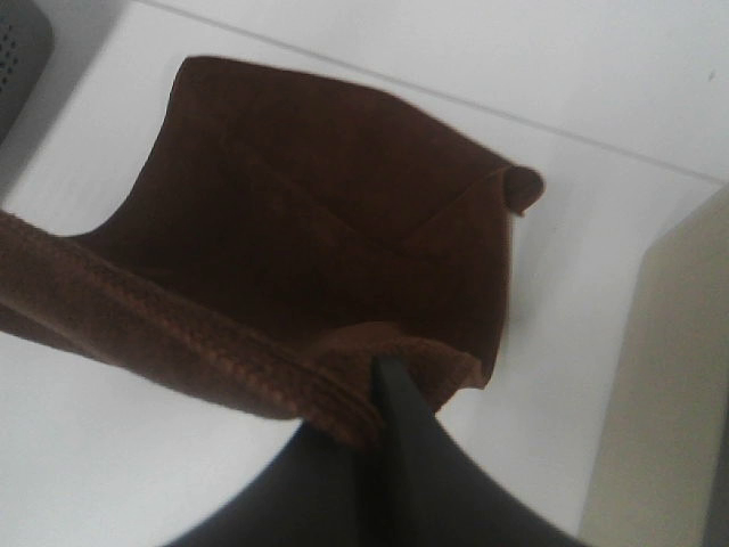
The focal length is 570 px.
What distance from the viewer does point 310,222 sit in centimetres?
44.2

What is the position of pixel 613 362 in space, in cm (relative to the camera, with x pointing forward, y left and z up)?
(44.4, -19.2, -8.4)

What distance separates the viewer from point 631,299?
459mm

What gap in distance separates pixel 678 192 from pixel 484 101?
7.08 inches

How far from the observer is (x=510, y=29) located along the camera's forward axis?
1.762 ft

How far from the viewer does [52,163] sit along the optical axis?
1.657ft

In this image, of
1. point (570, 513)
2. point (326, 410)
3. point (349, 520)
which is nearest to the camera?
point (349, 520)

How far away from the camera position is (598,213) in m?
0.482

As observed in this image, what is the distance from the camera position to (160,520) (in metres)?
0.418

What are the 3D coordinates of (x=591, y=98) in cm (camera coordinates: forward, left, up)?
(51.4, -20.3, 13.9)

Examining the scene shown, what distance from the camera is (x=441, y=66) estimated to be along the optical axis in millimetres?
526

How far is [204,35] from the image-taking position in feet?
1.779

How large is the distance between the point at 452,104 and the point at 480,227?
131 mm

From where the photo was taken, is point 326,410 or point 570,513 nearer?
point 326,410

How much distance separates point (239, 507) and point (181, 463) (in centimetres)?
40.1

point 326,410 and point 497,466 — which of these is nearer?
point 326,410

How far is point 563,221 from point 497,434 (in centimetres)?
18.3

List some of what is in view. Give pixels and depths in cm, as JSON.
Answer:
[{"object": "towel", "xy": [319, 227], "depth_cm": 44.2}]
